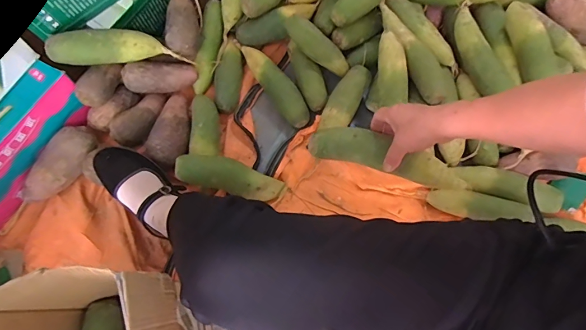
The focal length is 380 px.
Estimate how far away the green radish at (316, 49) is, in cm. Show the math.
Edge pixels: (286, 18), (345, 74)
Physical size ≈ 16.6 cm
Size in the image = √((345 − 286)² + (74 − 18)²) = 81 px
Distance = focal length × physical size ÷ size in the image = 380 × 16.6 ÷ 81 = 77.9 cm
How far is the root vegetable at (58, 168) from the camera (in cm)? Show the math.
Edge pixels: (85, 126), (31, 201)
Physical size ≈ 17.7 cm
Size in the image = √((85 − 31)² + (201 − 126)²) = 92 px
Distance = focal length × physical size ÷ size in the image = 380 × 17.7 ÷ 92 = 73.1 cm
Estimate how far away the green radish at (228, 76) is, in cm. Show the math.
Edge pixels: (233, 39), (223, 112)
Physical size ≈ 15.9 cm
Size in the image = √((233 − 223)² + (112 − 39)²) = 74 px
Distance = focal length × physical size ÷ size in the image = 380 × 15.9 ÷ 74 = 81.6 cm
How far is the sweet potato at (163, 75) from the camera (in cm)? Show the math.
Edge pixels: (121, 77), (197, 77)
Physical size ≈ 15.4 cm
Size in the image = 197 − 121 = 76 px
Distance = focal length × physical size ÷ size in the image = 380 × 15.4 ÷ 76 = 77.0 cm
